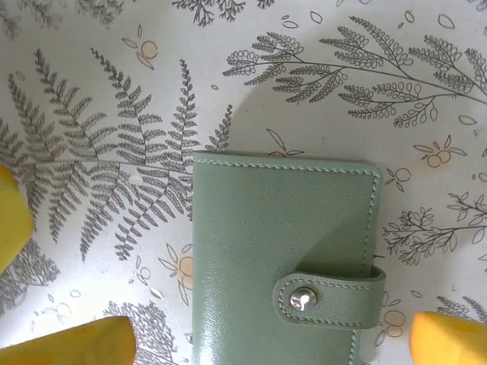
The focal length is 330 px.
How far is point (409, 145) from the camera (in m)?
0.132
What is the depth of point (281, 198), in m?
0.128
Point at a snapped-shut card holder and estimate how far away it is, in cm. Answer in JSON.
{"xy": [288, 285], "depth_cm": 12.7}
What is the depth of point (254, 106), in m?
0.140
